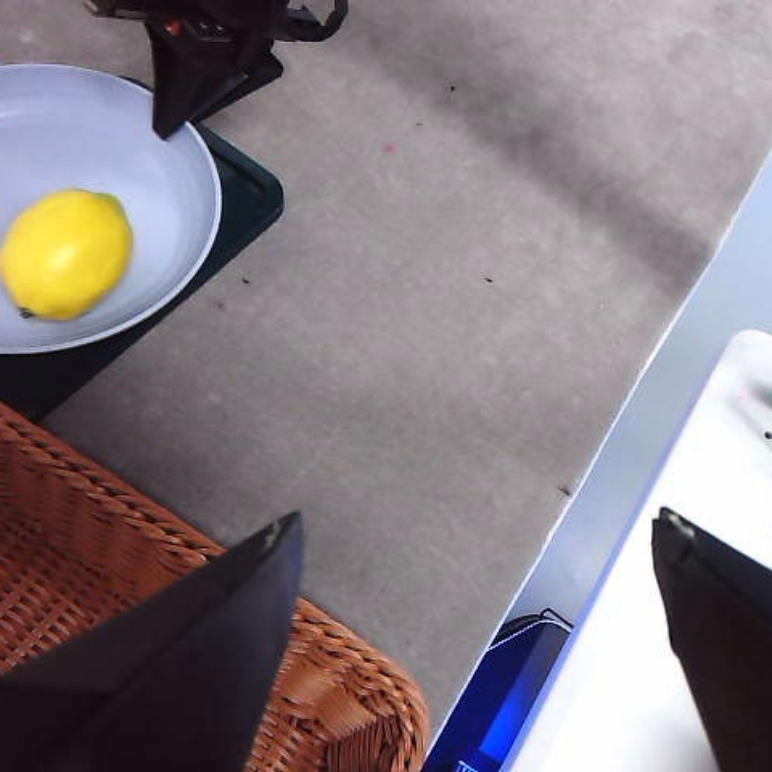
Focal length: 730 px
1. Can you say whether the lemon must move left to come in line with the gripper, which is not moving?
[A] No
[B] Yes
A
2. right or left: which way should the basket at column 61, row 547 be moved, in this photo, to come into line with the gripper?
[A] right
[B] left
A
3. Which way in the image, up or down, should the robot move the basket at column 61, row 547 to put it at the lemon?
[A] down
[B] up
B
4. gripper goes 10 cm forward, fingertips past the basket at column 61, row 547?
[A] No
[B] Yes
A
